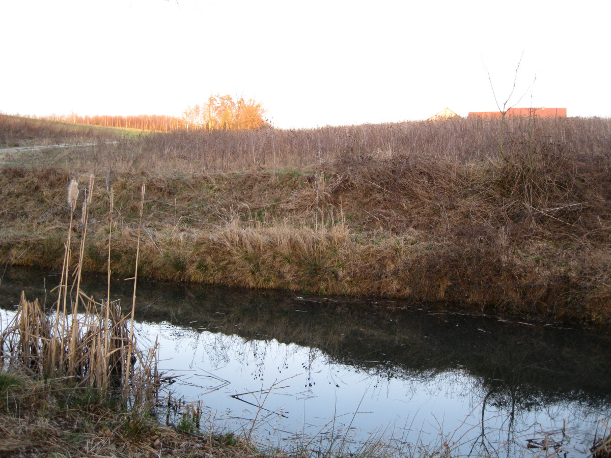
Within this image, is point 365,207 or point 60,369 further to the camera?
point 365,207

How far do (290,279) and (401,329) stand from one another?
220 centimetres

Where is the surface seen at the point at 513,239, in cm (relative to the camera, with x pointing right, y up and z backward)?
(349, -18, -721)

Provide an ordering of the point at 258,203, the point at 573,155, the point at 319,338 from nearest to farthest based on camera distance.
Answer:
1. the point at 319,338
2. the point at 573,155
3. the point at 258,203

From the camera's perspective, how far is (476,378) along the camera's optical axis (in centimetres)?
448

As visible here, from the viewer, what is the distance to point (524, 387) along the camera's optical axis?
428cm

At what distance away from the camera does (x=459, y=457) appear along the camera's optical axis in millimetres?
3016

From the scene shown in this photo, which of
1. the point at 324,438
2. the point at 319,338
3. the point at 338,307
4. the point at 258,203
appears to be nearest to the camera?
the point at 324,438

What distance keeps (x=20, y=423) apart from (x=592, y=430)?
4.11 metres

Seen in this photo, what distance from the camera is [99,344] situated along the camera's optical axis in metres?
3.18

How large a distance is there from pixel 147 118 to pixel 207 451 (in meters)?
30.9

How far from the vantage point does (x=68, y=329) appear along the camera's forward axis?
350 centimetres

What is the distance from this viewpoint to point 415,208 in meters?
8.80

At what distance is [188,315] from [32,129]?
849 inches

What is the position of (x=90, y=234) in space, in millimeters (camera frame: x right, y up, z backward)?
(-4512, -112, -9016)

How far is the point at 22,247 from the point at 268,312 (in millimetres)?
5792

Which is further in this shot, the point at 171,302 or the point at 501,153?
the point at 501,153

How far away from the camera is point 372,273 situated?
6953mm

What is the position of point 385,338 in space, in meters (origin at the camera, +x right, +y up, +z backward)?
(1.03, -1.41, -5.53)

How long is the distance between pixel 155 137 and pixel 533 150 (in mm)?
12892

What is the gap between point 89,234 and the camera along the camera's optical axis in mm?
8984

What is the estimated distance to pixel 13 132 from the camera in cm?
2153
